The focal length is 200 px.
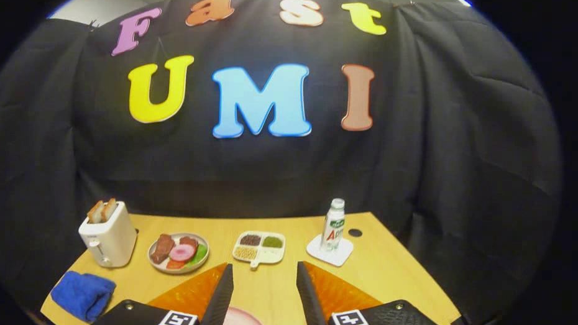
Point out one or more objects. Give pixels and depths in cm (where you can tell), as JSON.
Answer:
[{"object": "divided dish", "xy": [259, 247], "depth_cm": 55.0}, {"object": "bottle", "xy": [333, 225], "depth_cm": 52.1}, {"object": "white toaster", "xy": [108, 240], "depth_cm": 30.0}, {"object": "blue cloth", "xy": [82, 292]}]

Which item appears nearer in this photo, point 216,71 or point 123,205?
point 123,205

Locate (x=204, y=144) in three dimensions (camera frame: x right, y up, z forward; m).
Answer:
(-0.279, 0.074, 0.627)

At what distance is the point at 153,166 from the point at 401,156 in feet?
3.21

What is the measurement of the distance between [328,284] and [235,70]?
26.86 inches

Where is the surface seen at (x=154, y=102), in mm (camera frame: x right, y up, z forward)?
(-453, 254, 547)

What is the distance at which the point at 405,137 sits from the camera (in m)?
0.73

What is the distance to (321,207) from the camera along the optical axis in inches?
30.86

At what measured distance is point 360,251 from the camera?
558 millimetres

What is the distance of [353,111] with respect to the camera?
27.47 inches

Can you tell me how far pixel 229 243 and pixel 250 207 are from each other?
0.630ft

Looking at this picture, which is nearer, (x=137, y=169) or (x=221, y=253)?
(x=221, y=253)

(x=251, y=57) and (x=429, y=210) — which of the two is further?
(x=429, y=210)

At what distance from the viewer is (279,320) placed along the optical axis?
286mm

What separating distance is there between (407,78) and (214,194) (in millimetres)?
948

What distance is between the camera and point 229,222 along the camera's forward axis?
0.70 metres

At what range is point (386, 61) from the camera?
659mm

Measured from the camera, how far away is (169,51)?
20.16 inches
